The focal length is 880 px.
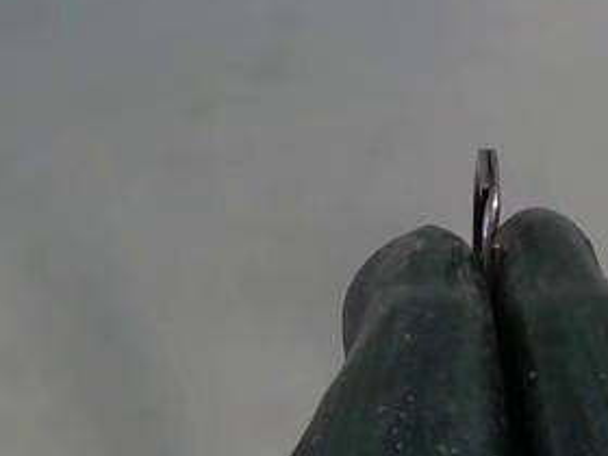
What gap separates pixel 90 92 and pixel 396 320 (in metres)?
0.750

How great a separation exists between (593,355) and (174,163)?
0.745 meters

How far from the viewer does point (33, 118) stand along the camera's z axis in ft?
2.651

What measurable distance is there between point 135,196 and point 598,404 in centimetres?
77.4

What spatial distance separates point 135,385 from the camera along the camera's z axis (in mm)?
911

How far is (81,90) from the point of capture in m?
0.788

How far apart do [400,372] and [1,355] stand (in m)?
0.915

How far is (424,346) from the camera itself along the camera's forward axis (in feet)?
0.223

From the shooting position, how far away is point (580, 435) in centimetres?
6.0

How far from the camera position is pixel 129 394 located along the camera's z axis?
0.919m

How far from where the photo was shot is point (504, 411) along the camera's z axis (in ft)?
0.215

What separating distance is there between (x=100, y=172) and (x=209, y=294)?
0.481ft

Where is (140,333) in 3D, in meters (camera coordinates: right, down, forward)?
(-0.157, 0.101, 0.877)

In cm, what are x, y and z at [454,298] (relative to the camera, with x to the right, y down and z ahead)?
(1.3, 0.6, 7.4)

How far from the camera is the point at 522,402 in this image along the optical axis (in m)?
0.067

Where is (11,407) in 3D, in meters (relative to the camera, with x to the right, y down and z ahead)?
(-0.298, 0.184, 0.955)

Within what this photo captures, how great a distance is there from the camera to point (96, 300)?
34.19 inches

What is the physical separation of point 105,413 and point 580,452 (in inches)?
36.30
